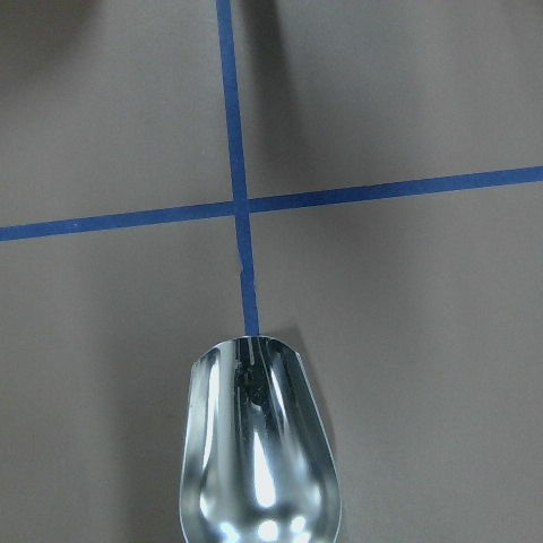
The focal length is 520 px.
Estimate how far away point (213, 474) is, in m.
0.324
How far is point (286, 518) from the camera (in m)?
0.319
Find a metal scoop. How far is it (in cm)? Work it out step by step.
Location: (259, 453)
Endpoints: (184, 439), (327, 439)
Size in pixels = 327 − 184 = 143 px
True size ≈ 9.1 cm
Depth = focal length × true size / size in pixels = 520 × 9.1 / 143 = 33.1 cm
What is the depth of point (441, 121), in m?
0.359
